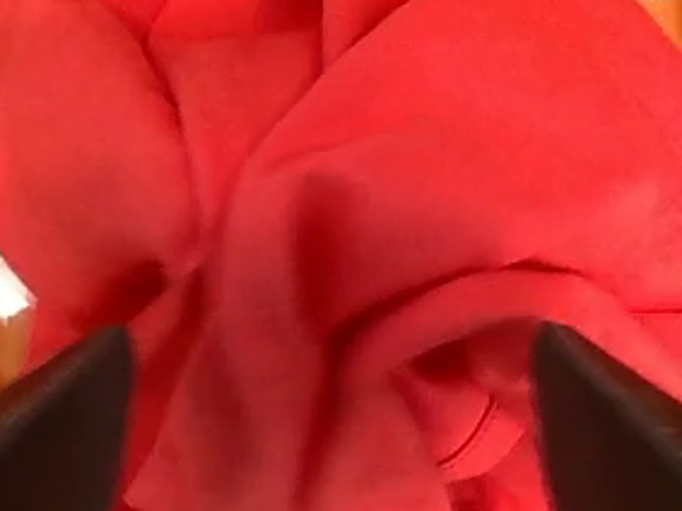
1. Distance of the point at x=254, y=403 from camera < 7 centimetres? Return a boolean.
false
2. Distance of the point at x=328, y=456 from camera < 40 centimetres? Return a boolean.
true
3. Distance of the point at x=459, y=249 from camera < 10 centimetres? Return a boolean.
false
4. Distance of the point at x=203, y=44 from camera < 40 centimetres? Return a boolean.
true
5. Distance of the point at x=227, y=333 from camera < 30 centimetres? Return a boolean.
true
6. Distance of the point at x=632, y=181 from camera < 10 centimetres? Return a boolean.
false
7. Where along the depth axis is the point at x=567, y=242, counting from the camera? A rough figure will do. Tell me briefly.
I'd estimate 18 centimetres.
